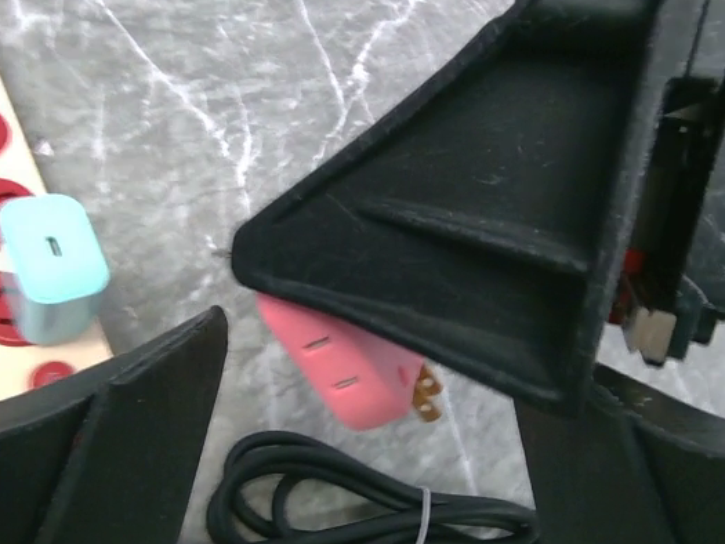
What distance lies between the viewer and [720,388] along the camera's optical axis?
42.5 centimetres

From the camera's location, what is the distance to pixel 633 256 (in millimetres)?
105

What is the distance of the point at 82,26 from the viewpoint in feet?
1.104

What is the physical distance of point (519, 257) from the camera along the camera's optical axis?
8.9cm

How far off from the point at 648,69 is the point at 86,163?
0.967ft

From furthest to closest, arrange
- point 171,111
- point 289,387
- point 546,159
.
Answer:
1. point 171,111
2. point 289,387
3. point 546,159

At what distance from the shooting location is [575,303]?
90 mm

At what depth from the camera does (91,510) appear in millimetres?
85

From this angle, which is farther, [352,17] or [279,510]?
[352,17]

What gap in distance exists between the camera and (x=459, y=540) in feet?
0.864

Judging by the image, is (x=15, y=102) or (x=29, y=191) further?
(x=15, y=102)

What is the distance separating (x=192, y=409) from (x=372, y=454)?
0.178 metres

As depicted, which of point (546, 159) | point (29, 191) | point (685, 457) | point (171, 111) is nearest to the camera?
point (685, 457)

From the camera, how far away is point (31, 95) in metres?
0.301

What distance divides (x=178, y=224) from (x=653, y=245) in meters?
0.255

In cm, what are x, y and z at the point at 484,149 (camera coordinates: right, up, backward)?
(2.1, 2.2, -9.4)

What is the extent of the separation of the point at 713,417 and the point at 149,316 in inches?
9.82

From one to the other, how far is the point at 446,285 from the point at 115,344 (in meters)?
0.209

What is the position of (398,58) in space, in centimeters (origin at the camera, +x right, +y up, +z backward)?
(3.1, 18.1, -45.3)

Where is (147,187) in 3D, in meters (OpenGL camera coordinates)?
(-0.120, 0.047, -0.304)

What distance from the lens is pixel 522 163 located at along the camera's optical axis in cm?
9.2

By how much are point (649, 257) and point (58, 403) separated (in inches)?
4.24

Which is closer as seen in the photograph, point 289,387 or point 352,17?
point 289,387
